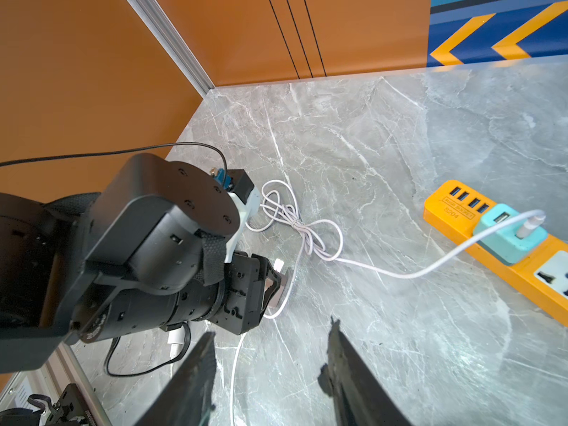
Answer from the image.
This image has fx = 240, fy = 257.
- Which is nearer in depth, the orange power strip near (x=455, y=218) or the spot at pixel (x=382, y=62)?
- The orange power strip near (x=455, y=218)
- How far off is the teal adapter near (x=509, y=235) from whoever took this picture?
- Approx. 8.5 inches
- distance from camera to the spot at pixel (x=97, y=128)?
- Approx. 21.8 inches
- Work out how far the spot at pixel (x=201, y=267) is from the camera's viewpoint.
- Approx. 5.6 inches
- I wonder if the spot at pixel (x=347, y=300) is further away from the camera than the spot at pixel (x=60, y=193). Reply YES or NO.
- NO
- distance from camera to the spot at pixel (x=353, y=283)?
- Approx. 12.6 inches
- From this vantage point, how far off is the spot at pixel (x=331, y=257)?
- Approx. 12.6 inches
